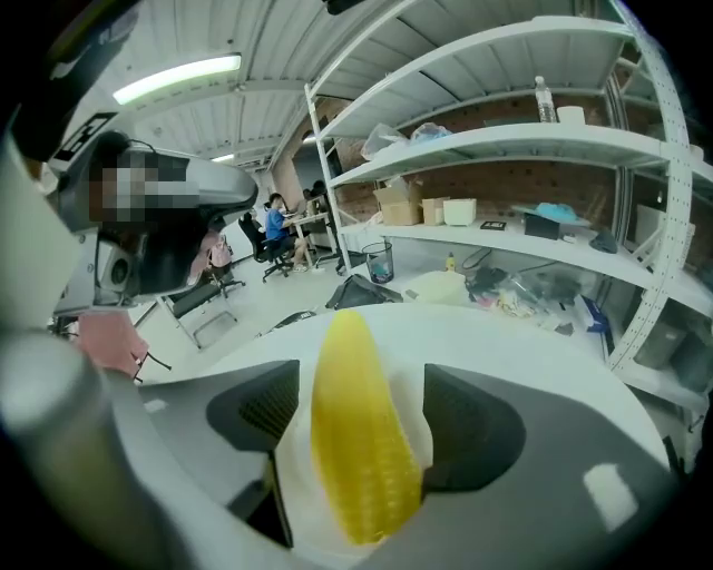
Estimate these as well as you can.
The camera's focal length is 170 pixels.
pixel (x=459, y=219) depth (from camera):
709 millimetres
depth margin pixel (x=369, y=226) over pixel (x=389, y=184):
321 millimetres
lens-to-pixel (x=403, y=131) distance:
1116 millimetres
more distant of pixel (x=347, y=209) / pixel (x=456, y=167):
pixel (x=347, y=209)
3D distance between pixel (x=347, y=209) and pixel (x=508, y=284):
2092 millimetres
